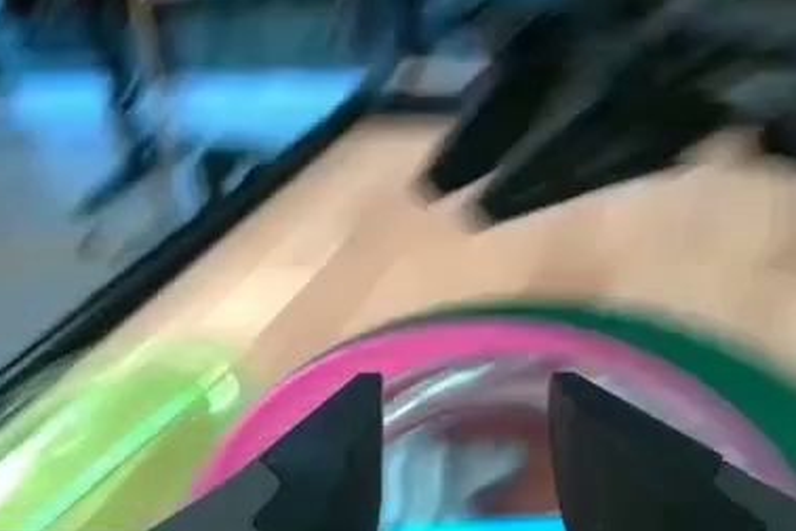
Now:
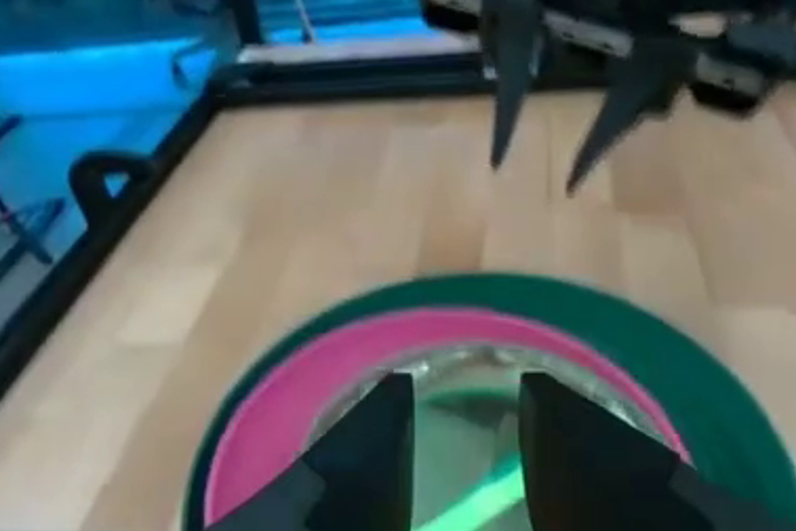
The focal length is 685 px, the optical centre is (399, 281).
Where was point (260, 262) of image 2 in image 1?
[354, 272]
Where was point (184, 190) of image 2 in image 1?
[299, 194]
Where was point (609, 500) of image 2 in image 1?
on the gripper
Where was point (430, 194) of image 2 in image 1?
[556, 227]
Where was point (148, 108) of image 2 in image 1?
hidden
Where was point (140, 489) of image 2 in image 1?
[160, 487]
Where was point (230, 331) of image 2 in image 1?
[303, 338]
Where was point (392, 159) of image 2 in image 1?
hidden
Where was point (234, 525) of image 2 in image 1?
on the gripper
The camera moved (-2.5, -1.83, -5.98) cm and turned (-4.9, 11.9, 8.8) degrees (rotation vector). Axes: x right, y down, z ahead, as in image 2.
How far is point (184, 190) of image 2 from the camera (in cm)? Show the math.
Match in image 1: (299, 194)
Lens distortion: small
Without the rotation = (299, 194) rotated by (4.9, -11.9, -8.8) degrees = (127, 156)
Disparity in x = 127 − 184 = -57 px
Pixels from centre = 127 − 399 = -272 px
Depth = (focal length × move right − pixels from centre × move ahead) ÷ disparity = (685 × (-2.5) − (-272) × (-5.98)) ÷ (-57) = (-1712.5 − 1626.56) ÷ (-57) = -3339.06 ÷ (-57) = 58.6 cm
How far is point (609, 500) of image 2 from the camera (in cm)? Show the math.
Match in image 1: it moves with the camera, so can't triangulate
Depth ≈ 6.9 cm
